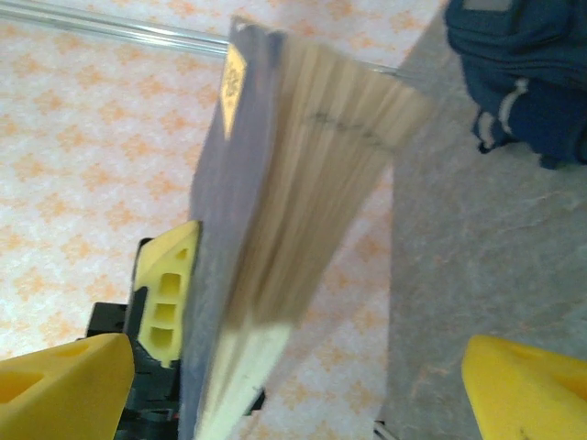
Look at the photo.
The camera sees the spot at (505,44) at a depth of 273 mm.
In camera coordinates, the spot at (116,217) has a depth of 689 mm.
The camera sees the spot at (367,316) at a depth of 700 mm.
